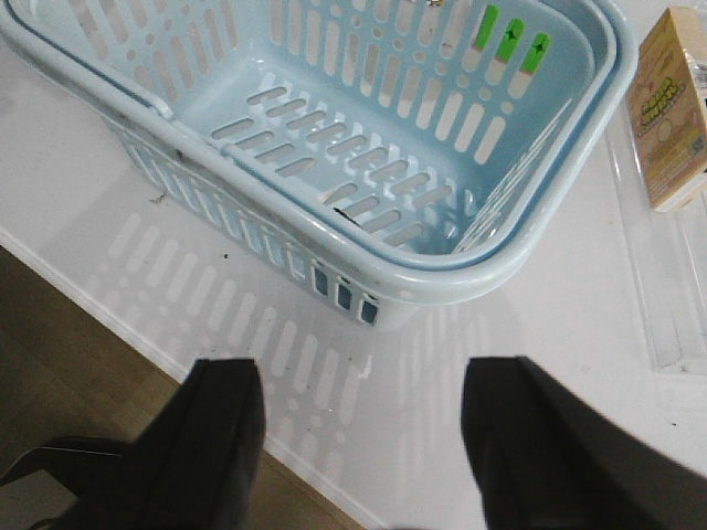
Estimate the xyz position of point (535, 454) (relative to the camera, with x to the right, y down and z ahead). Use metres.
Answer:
(0.029, 0.031, 0.085)

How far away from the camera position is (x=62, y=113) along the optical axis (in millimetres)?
470

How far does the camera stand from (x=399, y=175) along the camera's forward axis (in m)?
0.47

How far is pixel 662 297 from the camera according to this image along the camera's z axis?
44.4cm

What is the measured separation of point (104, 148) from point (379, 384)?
298 mm

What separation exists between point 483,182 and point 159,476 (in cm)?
41.2

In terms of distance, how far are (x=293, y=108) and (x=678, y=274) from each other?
1.168 ft

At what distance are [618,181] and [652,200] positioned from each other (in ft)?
0.11

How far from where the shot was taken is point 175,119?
0.26 meters

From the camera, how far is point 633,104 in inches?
20.01

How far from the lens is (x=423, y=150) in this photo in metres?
0.47

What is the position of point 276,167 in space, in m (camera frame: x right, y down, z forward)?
(-0.062, -0.071, 0.458)

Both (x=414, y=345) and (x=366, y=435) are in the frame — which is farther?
(x=414, y=345)

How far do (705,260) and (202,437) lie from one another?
494 mm

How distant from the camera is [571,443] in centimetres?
8.3

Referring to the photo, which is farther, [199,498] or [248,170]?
[248,170]

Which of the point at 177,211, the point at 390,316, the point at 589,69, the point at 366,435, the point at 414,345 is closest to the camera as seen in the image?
the point at 589,69

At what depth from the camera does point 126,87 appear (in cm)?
26.1

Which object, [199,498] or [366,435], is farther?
[366,435]

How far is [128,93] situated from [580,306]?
14.07 inches

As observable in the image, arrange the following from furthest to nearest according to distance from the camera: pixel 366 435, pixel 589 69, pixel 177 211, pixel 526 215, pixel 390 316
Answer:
pixel 177 211, pixel 366 435, pixel 390 316, pixel 589 69, pixel 526 215

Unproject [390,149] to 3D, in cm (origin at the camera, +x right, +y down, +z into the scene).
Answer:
(3.5, -9.0, 47.6)

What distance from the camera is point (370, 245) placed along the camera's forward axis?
23.5 centimetres
